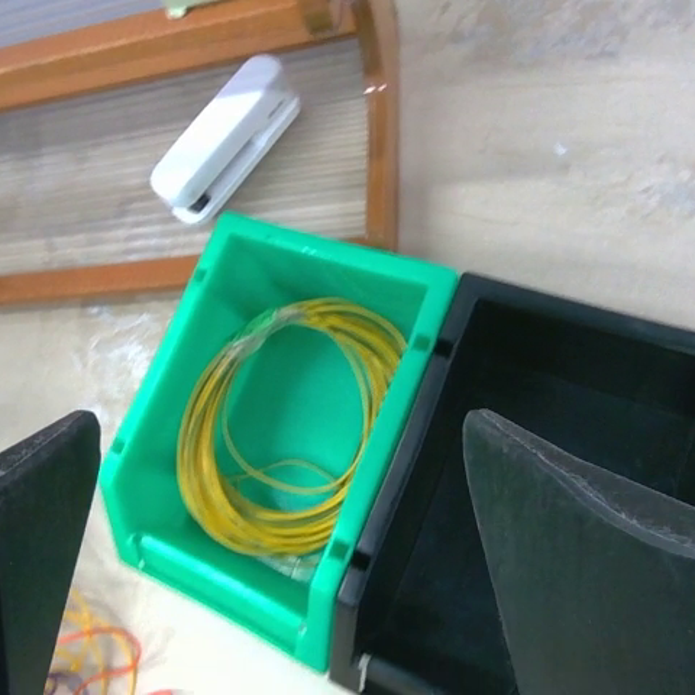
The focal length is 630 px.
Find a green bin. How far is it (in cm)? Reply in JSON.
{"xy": [268, 267], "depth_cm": 32.3}
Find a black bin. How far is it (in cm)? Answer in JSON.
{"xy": [656, 398], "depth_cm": 27.9}
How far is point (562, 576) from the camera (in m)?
0.10
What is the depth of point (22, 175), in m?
0.48
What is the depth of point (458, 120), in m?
0.38
